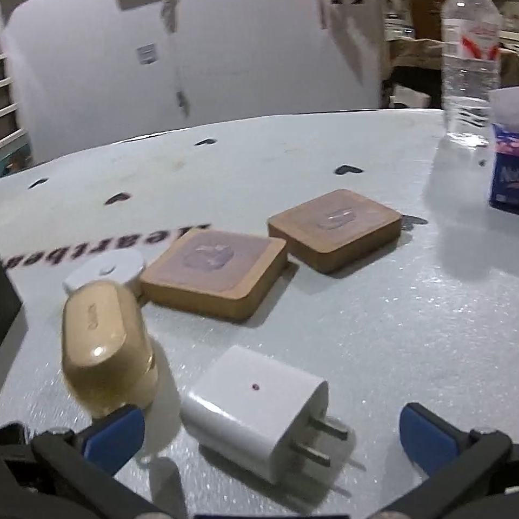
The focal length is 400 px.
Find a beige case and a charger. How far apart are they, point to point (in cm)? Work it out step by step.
Beige case: at (334, 229), depth ~ 25.5 cm
Charger: at (253, 407), depth ~ 14.1 cm
Difference in the image plane ~ 9.7 cm
Depth difference = 25.5 - 14.1 = 11.4 cm
Straight-line distance = sqrt(difference in the image plane**2 + depth difference**2) = sqrt(9.7**2 + 11.4**2) = 15.0 cm
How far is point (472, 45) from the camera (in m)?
0.341
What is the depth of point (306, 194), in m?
0.336
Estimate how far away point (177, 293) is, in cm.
22.8
